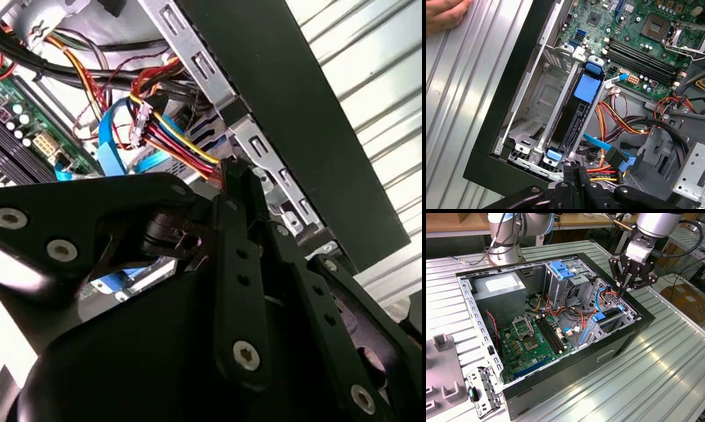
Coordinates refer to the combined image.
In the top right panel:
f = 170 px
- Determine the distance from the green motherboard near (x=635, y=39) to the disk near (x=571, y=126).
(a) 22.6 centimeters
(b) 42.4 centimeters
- a
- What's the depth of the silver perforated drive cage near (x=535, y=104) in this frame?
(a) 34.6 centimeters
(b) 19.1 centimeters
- a
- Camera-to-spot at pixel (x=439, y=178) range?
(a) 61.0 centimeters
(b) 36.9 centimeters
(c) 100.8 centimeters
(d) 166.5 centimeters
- b
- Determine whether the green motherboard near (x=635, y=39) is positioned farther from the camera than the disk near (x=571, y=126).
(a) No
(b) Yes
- b
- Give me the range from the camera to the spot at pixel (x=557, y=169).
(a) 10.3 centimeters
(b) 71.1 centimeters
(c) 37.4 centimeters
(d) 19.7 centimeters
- d
